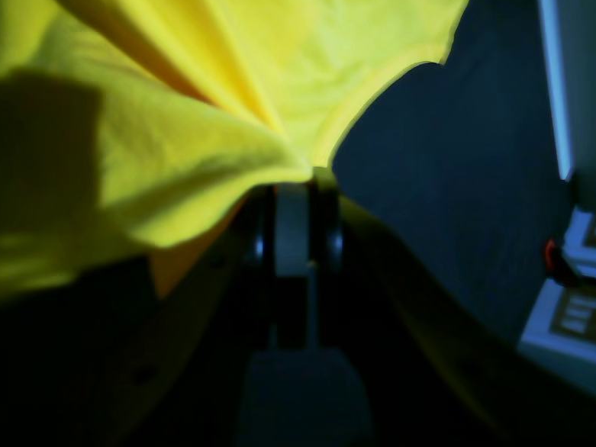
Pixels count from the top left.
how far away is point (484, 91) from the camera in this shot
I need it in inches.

17.6 inches.

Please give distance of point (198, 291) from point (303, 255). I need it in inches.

1.2 inches.

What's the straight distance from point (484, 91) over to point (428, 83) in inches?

4.7 inches.

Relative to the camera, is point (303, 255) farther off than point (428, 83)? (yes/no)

No.

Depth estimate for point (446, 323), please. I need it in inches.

2.6 inches.

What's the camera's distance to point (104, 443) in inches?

1.9 inches.

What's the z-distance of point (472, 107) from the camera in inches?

17.2 inches.

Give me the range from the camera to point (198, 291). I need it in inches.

2.9 inches.

